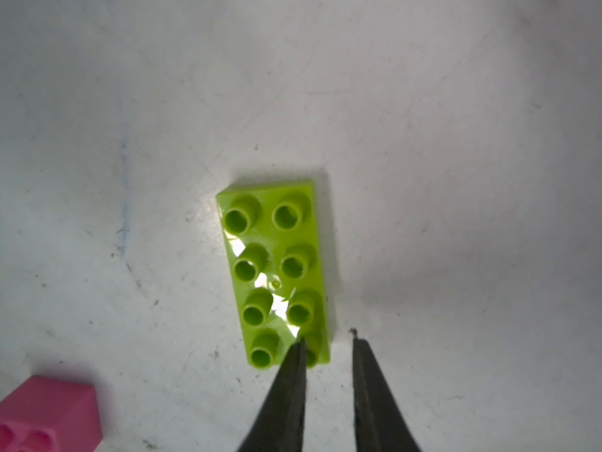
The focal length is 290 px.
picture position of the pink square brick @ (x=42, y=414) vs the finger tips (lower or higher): lower
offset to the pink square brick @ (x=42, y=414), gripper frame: 0.12 meters left / 0.04 meters down / 0.00 meters forward
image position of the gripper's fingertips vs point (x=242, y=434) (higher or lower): higher
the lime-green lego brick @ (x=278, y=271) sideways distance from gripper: 0.02 meters left
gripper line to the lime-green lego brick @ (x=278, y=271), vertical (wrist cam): 0.02 meters up
